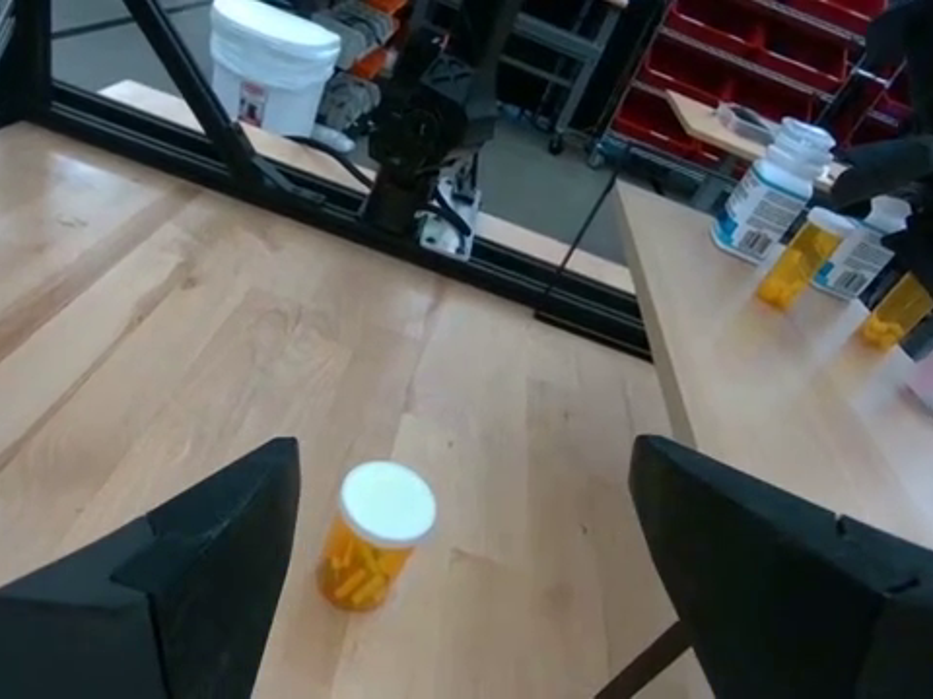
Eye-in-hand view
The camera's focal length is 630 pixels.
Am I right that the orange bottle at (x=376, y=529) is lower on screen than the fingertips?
Yes.
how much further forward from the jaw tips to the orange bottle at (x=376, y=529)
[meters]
About 0.133 m along the axis.
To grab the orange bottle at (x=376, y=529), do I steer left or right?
Going by the photo, left.
